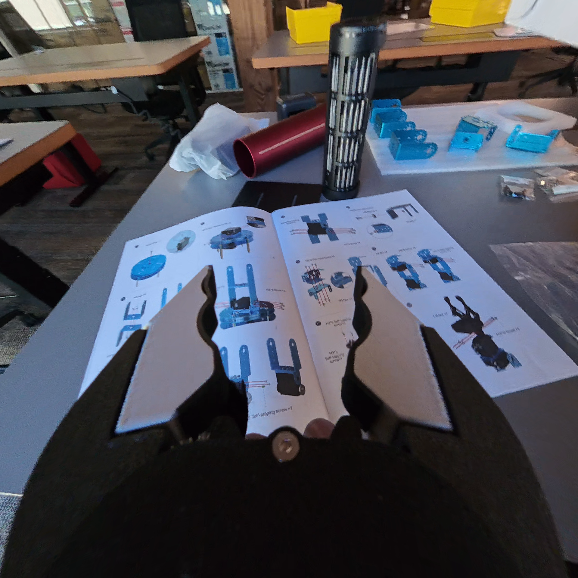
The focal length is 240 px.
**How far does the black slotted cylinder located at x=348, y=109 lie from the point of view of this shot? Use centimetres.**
approximately 27.8 centimetres

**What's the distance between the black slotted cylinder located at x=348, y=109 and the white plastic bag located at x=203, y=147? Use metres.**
approximately 0.236 metres

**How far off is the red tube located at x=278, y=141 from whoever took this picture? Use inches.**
approximately 15.6 inches

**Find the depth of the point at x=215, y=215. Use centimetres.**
approximately 32.7 centimetres

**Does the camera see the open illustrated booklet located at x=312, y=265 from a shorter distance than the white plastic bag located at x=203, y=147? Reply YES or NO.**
YES

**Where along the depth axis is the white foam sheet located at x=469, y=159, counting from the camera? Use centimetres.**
approximately 40.5 centimetres

